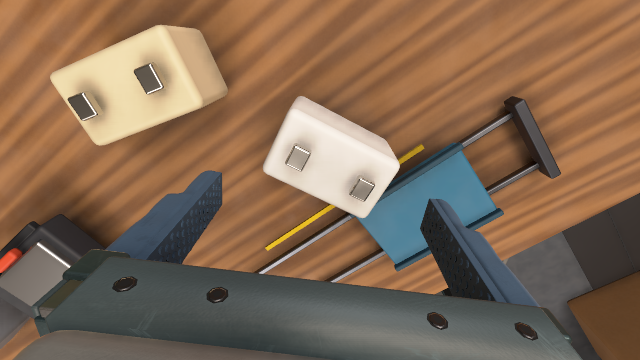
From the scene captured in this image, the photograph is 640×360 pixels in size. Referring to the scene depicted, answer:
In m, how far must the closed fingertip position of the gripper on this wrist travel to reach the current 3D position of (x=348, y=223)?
0.184

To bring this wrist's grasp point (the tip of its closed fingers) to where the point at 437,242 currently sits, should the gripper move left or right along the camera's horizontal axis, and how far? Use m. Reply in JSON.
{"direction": "right", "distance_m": 0.054}

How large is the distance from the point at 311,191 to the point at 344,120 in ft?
0.249

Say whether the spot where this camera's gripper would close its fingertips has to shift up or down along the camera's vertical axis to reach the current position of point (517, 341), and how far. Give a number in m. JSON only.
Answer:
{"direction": "down", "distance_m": 0.024}

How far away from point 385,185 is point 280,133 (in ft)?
0.309

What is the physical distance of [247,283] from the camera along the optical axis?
71 millimetres

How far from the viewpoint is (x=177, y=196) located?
128mm

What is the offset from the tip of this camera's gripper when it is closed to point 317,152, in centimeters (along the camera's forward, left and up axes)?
(6.9, 0.4, 3.3)

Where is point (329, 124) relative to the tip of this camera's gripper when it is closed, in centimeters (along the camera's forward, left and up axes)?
(6.9, -0.5, 5.5)

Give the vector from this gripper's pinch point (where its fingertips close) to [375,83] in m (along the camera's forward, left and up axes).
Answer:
(0.113, -0.049, 0.101)

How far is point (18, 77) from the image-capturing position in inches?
11.20

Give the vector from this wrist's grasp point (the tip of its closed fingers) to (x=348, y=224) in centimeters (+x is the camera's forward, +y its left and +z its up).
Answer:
(17.8, -3.0, -3.9)

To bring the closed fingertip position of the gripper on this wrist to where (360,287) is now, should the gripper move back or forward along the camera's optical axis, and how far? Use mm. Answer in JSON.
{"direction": "back", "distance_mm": 89}

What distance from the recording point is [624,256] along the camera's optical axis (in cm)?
127.7

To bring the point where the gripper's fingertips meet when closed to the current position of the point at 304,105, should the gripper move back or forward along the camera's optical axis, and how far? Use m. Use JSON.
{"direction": "forward", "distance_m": 0.083}

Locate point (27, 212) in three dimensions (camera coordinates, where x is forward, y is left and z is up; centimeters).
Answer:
(34.8, 34.2, -3.8)

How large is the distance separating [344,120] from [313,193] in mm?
76

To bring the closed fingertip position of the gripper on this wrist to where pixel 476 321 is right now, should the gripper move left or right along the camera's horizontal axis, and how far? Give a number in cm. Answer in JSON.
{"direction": "right", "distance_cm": 3.4}

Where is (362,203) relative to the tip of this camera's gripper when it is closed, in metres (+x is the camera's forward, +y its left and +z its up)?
(0.087, -0.034, -0.008)

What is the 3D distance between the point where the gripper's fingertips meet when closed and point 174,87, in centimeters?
14.3
